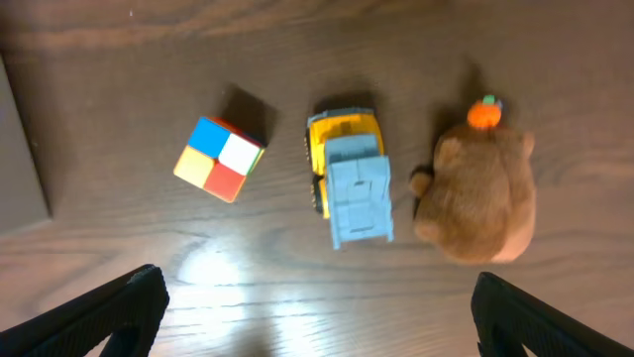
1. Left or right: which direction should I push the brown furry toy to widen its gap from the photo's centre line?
right
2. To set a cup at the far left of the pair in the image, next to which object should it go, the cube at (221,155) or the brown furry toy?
the cube
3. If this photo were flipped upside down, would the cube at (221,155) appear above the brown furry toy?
no
